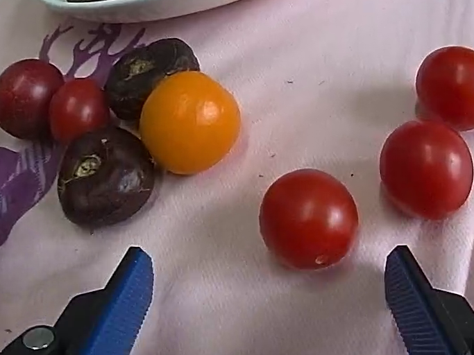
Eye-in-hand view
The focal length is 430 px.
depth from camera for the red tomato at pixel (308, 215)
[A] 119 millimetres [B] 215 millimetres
[A] 119 millimetres
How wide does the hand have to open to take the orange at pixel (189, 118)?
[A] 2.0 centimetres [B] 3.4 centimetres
[B] 3.4 centimetres
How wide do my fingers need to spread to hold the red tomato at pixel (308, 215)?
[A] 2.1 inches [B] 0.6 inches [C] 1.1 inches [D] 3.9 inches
[C] 1.1 inches
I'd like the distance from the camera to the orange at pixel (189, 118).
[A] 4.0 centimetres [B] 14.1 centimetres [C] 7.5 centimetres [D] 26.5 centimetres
[B] 14.1 centimetres
